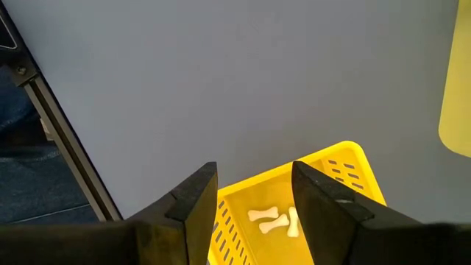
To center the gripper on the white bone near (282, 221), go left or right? With respect to the fingers, the white bone near (282, 221) is located on the right.
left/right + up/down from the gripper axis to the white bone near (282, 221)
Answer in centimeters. To center the white bone near (282, 221) on the tool axis, the gripper moves 2.9 centimeters right and 8.5 centimeters down.
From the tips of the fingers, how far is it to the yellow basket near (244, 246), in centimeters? The gap from the gripper tips to the yellow basket near (244, 246) is around 12.4 centimeters.
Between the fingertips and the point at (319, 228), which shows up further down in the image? In the image, the point at (319, 228) appears further down.
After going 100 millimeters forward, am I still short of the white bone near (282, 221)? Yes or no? no
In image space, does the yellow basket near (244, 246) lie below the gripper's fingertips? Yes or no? Yes.
